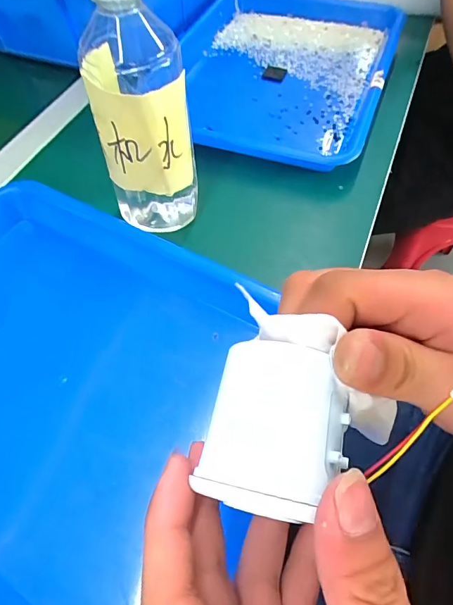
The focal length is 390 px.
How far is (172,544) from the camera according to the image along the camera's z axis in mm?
128

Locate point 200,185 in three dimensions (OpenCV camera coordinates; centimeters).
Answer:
(-2.4, -10.9, 37.1)

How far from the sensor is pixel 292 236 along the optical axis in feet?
1.15

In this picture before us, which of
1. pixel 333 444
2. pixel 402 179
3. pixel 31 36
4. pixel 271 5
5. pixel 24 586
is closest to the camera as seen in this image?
pixel 333 444

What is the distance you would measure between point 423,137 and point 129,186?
0.52m

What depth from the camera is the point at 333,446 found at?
0.446ft

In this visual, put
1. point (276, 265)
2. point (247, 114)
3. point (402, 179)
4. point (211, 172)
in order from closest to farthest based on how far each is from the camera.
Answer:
1. point (276, 265)
2. point (211, 172)
3. point (247, 114)
4. point (402, 179)

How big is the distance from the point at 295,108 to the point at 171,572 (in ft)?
1.47

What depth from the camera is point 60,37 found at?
0.48 meters

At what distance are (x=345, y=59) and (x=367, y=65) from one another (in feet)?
0.09

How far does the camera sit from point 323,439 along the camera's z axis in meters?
0.13

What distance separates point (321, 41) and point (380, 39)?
0.262ft

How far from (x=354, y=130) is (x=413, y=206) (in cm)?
35.6

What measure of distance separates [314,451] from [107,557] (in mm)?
160

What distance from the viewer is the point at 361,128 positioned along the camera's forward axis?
41.2 centimetres

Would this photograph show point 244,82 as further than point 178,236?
Yes

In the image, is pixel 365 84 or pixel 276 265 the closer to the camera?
pixel 276 265

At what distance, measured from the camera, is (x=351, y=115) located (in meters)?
0.44

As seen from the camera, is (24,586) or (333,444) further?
(24,586)

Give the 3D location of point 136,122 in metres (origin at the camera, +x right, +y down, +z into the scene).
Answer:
(-0.059, -0.118, 0.263)

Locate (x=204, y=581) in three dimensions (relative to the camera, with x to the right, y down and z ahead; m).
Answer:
(-0.008, 0.097, 0.133)

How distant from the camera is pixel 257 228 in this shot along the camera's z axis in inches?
14.17

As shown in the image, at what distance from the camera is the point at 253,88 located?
463mm
